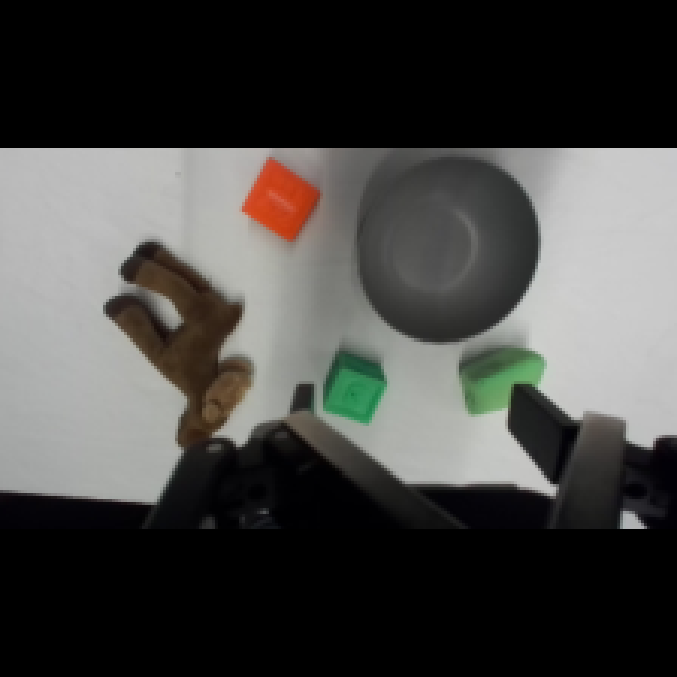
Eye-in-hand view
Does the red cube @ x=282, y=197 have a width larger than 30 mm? yes
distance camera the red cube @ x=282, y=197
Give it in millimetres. 344 mm
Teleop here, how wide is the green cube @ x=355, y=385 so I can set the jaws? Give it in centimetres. 6 cm
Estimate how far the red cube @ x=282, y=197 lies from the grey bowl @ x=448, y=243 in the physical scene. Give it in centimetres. 19 cm
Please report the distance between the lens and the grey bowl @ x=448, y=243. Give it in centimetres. 40 cm
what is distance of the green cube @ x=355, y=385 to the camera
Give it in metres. 0.40 m
